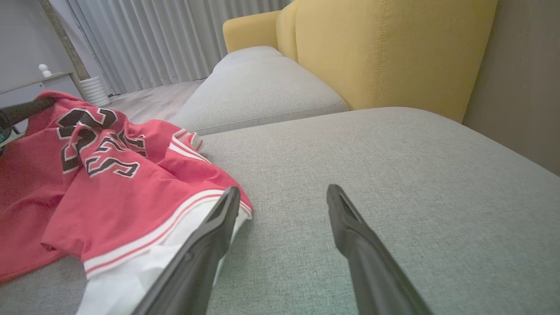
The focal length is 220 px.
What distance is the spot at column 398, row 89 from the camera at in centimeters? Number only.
54.3
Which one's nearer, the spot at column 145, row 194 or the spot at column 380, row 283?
spot at column 380, row 283
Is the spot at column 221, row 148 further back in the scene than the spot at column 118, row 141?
yes
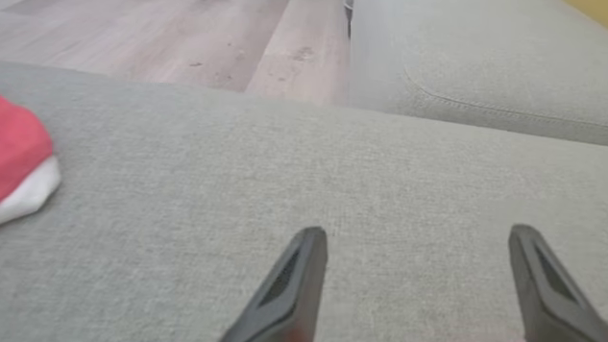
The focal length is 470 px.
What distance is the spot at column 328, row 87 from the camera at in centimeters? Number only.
137.1
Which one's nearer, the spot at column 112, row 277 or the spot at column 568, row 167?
spot at column 112, row 277
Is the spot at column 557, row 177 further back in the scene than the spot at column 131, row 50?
no
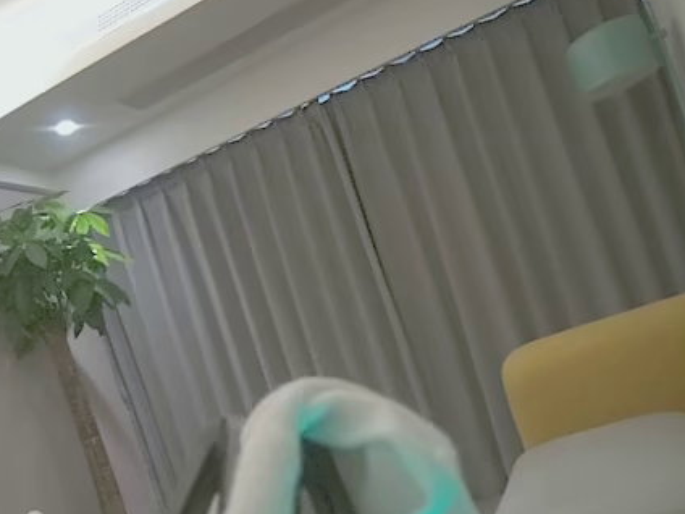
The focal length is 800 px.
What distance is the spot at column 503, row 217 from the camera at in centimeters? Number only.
379.2
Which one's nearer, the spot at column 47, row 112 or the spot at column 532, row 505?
spot at column 532, row 505
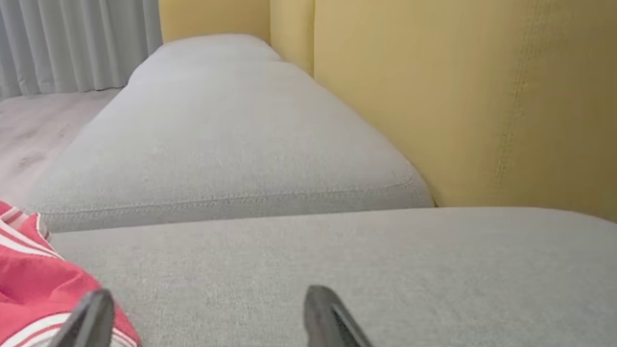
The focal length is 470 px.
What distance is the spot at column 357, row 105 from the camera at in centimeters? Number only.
109.7
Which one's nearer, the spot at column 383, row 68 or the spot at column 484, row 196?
spot at column 484, row 196
